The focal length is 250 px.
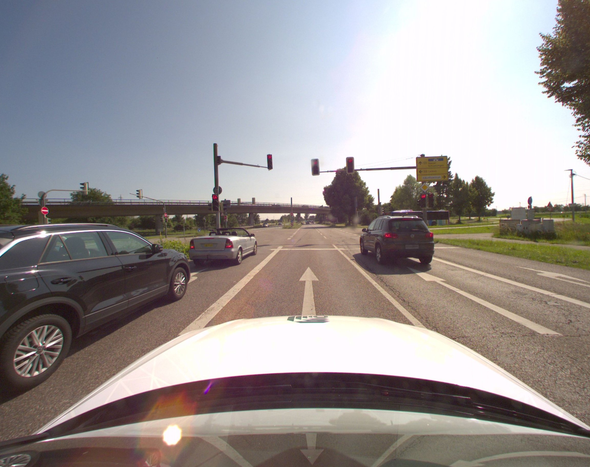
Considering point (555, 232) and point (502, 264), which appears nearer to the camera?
point (502, 264)

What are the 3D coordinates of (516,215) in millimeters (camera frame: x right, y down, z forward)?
(18692, -1502, 20262)

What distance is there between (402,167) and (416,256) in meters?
13.6

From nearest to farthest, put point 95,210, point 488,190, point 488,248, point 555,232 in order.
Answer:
1. point 488,248
2. point 555,232
3. point 95,210
4. point 488,190

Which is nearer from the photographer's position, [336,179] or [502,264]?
[502,264]

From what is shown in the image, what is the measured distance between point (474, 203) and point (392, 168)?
2646 inches

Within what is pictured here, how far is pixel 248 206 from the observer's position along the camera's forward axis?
2951 inches

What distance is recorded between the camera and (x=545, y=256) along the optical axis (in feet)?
29.9

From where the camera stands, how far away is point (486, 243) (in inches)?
567

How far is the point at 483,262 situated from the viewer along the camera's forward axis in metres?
8.44

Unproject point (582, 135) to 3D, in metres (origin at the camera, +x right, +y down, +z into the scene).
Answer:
(10.54, -3.54, 8.55)

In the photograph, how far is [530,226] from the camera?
17.3 metres

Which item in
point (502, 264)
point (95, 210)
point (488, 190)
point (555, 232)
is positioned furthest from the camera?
point (488, 190)

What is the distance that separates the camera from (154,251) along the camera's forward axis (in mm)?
4335

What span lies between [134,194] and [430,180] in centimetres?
3297

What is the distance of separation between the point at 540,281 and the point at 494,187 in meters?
81.2

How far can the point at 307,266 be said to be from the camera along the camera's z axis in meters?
8.37

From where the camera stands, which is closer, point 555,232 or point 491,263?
point 491,263

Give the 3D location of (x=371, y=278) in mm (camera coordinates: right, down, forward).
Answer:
(1985, 1150, 6440)

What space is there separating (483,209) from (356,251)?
3082 inches

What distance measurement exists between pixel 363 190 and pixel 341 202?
6140mm

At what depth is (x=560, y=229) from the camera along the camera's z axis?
15918 millimetres

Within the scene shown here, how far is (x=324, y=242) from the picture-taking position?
18.0 metres
